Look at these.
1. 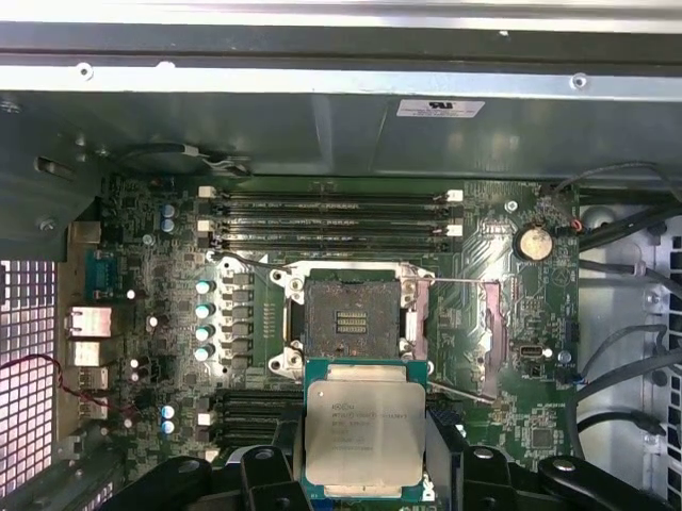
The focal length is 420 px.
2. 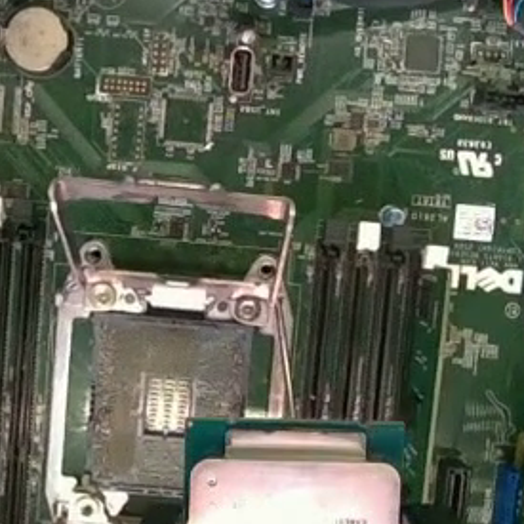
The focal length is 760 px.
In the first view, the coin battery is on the right.
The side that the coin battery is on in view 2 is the left.
